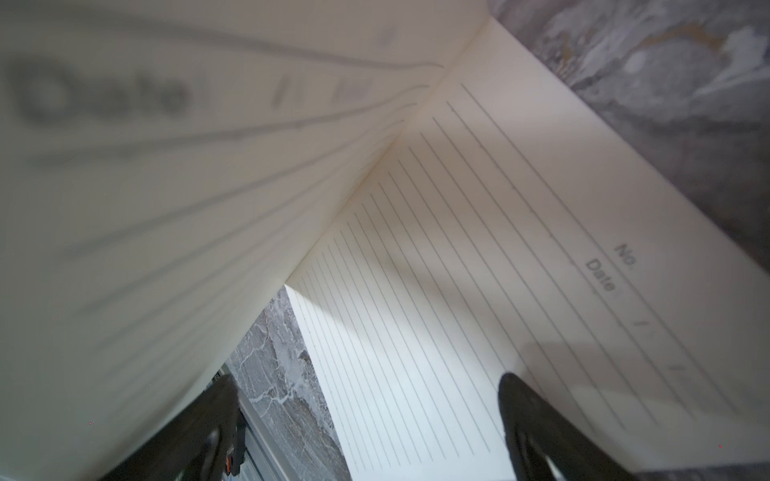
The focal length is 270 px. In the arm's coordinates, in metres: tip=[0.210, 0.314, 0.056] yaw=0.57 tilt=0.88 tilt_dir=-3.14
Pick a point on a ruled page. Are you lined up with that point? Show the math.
Ruled page: pixel (514, 249)
Where the gripper would land if lowered vertically: (437, 351)
Error right in the picture ≈ 0.032 m
Error up in the picture ≈ 0.047 m
Picture right, in the arm's axes = (cos(yaw), sin(yaw)) = (cos(0.57), sin(0.57)) = (0.842, 0.540)
Picture up, in the arm's axes = (-sin(yaw), cos(yaw)) = (-0.540, 0.842)
Move = error right × picture right + error up × picture up = 0.032 × (0.842, 0.540) + 0.047 × (-0.540, 0.842) = (0.002, 0.057) m
Target = tip + move = (0.210, 0.314) + (0.002, 0.057) = (0.212, 0.371) m
Length of the move = √(0.002² + 0.057²) = 0.057 m
Lined up (within 0.02 m)? 0.057 ≥ 0.02, so no
